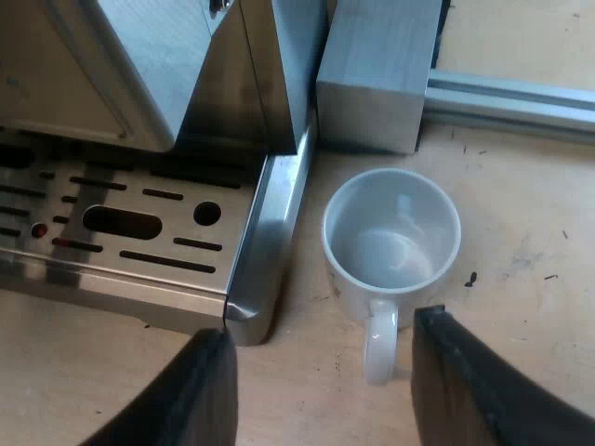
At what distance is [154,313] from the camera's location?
38.7 centimetres

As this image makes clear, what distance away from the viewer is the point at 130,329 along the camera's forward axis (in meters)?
0.420

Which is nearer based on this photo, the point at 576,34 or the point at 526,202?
the point at 526,202

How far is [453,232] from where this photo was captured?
0.336m

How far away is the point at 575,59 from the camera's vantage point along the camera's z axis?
1.600 ft

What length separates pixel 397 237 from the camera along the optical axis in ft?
1.402

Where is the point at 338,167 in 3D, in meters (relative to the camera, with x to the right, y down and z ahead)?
(0.027, -0.053, 0.462)

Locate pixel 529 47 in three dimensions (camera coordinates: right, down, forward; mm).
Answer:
(193, -160, 496)

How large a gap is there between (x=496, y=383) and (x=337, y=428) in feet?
1.037

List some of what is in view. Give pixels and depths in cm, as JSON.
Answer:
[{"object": "table", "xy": [529, 288], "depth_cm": 41.3}, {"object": "white mug", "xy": [390, 237], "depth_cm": 42.7}]

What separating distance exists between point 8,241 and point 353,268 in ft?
0.790

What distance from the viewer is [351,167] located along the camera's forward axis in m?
0.461

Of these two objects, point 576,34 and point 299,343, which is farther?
point 576,34

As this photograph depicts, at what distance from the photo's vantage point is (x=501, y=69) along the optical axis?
488 millimetres

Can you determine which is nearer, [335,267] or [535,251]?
[335,267]

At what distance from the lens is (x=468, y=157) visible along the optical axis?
458 mm

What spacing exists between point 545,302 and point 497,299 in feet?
0.107

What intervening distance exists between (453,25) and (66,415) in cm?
44.6
